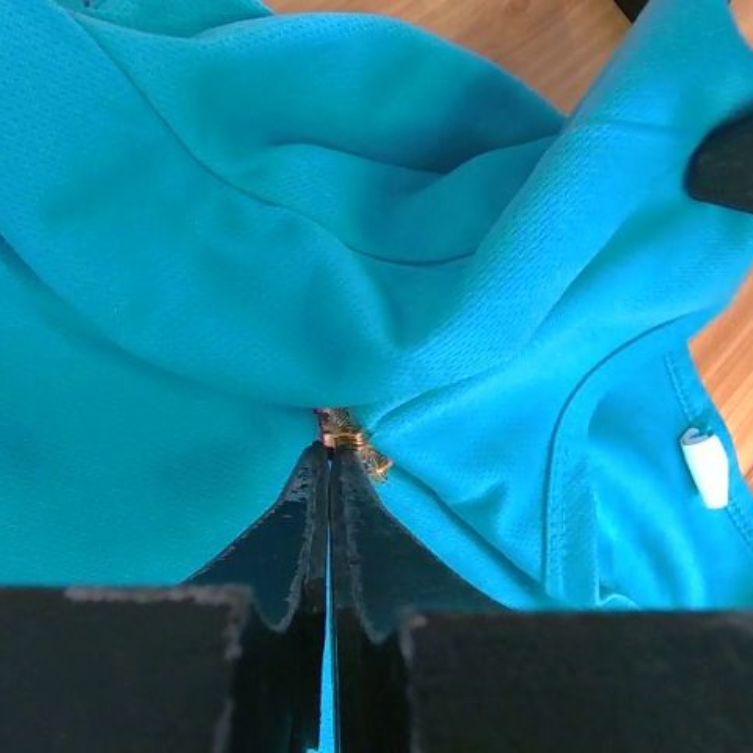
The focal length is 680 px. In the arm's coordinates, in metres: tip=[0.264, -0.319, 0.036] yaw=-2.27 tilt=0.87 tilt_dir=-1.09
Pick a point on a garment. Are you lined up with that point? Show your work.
Garment: pixel (72, 234)
Going straight down, the gripper lands at: (289, 442)
Gap right in the picture ≈ -0.052 m
Gap up in the picture ≈ 0.048 m
Picture right, in the arm's axes = (cos(yaw), sin(yaw)) = (cos(-2.27), sin(-2.27)) = (-0.644, -0.765)
Picture up, in the arm's axes = (-sin(yaw), cos(yaw)) = (0.765, -0.644)
Move = gap right × picture right + gap up × picture up = -0.052 × (-0.644, -0.765) + 0.048 × (0.765, -0.644) = (0.070, 0.009) m
New position = tip + move = (0.264, -0.319) + (0.070, 0.009) = (0.334, -0.310) m
Length of the move = √(0.070² + 0.009²) = 0.071 m
Lined up (within 0.02 m)? 0.071 ≥ 0.02, so no
